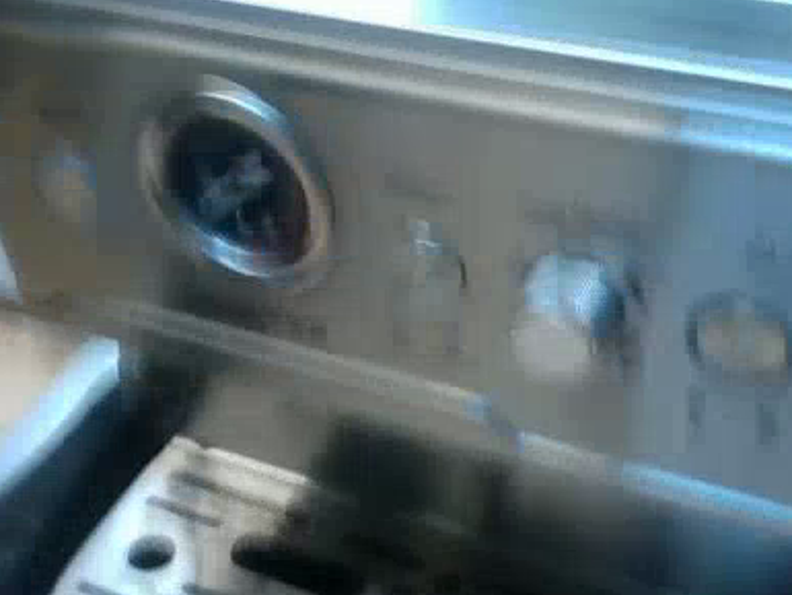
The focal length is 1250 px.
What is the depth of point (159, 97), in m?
0.243
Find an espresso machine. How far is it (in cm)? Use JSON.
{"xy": [558, 287], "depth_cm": 22.1}
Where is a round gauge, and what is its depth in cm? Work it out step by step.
Position in the image: (233, 184)
Edges: (177, 99), (300, 284)
Apparent size = √((300 − 177)² + (284 − 99)²) = 222 px
True size ≈ 4.4 cm
Depth = focal length × true size / apparent size = 1250 × 4.4 / 222 = 24.8 cm
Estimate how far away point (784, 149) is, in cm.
18.7
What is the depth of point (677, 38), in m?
0.198
